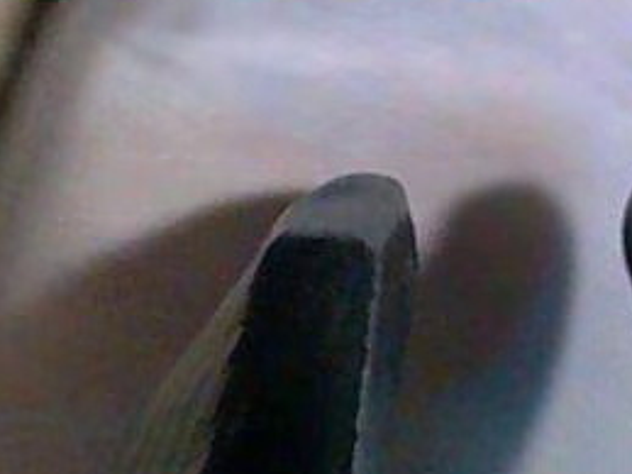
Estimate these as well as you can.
Seen from the camera, the spot at pixel (179, 81) lies at a depth of 12.3 cm.
As the crow flies, the spot at pixel (281, 321) to the spot at pixel (467, 169) is 5.7 cm.
The spot at pixel (272, 443) has a depth from the camera of 6.7 cm.
In camera coordinates, the spot at pixel (467, 169) has a depth of 12.5 cm.
The camera sees the spot at pixel (611, 111) at a depth of 13.1 cm.
The camera sees the spot at pixel (535, 32) at a depth of 13.1 cm.
